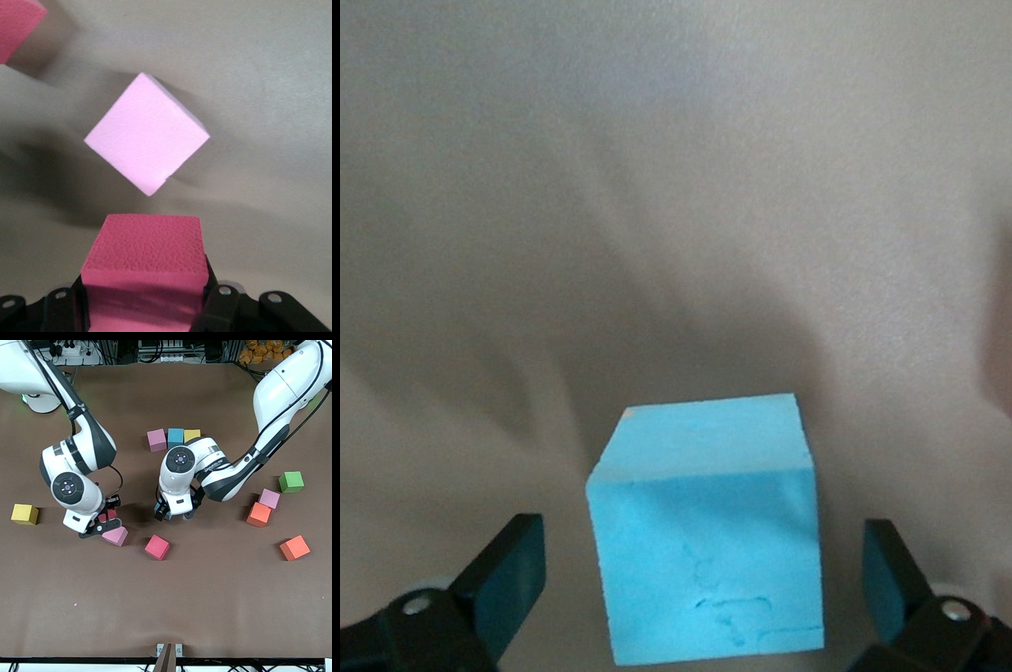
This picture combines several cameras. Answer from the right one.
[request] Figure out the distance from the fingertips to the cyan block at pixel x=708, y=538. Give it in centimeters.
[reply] 2.5 centimeters
